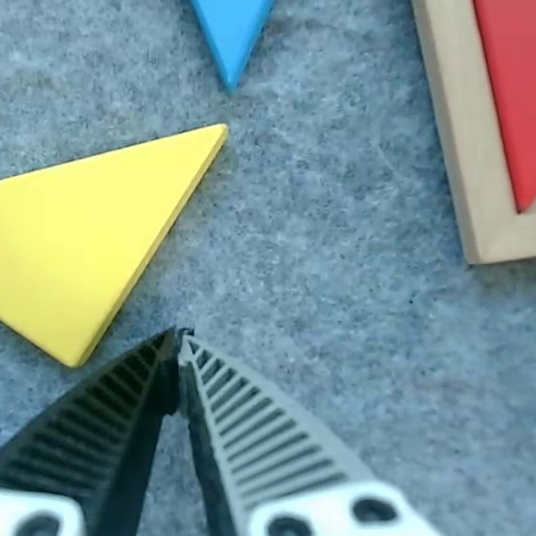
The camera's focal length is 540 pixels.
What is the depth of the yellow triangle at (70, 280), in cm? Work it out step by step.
Real size ≈ 4.5 cm
Edge pixels: (42, 169), (90, 356)
Size in pixels = √((90 − 42)² + (356 − 169)²) = 193 px
Depth = focal length × real size ÷ size in pixels = 540 × 4.5 ÷ 193 = 12.6 cm
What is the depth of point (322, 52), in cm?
12.9
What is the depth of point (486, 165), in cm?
11.5
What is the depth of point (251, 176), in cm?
12.9
